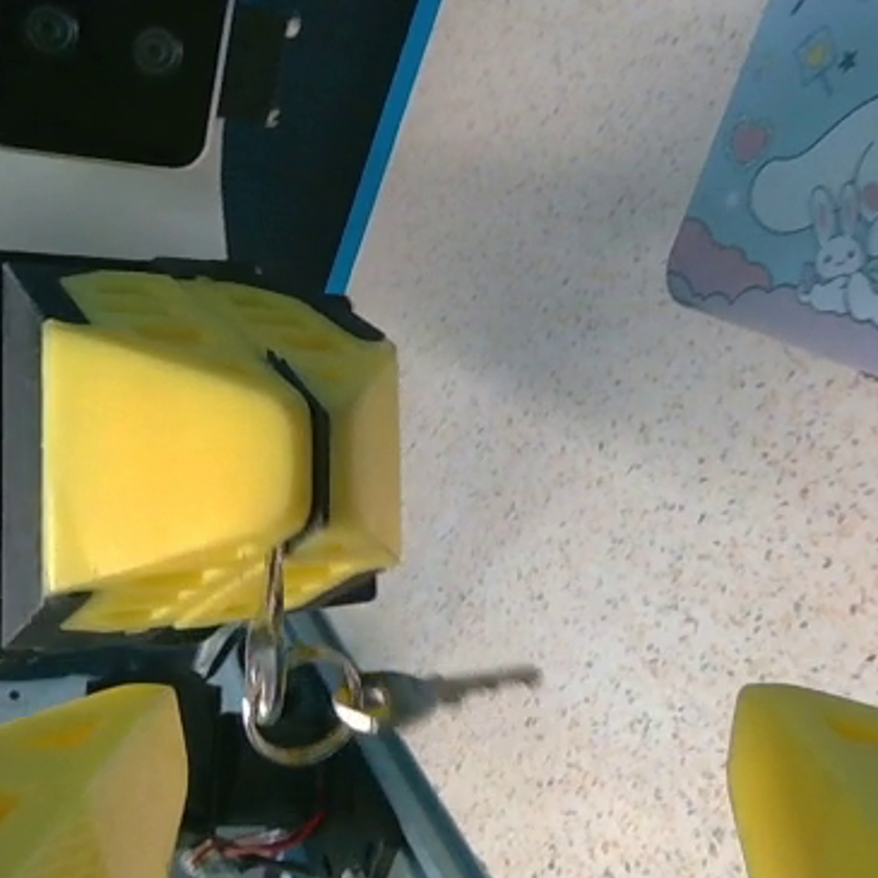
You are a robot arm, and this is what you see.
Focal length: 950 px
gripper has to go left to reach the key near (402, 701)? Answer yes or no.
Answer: yes
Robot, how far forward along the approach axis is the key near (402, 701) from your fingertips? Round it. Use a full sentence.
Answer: For the fingertips to be even with the key near (402, 701), the arm must advance 12 inches.
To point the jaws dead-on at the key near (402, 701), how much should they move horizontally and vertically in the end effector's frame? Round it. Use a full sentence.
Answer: To center the key near (402, 701) on the tool axis, the gripper moves 1 inch to the left and 12 inches down.
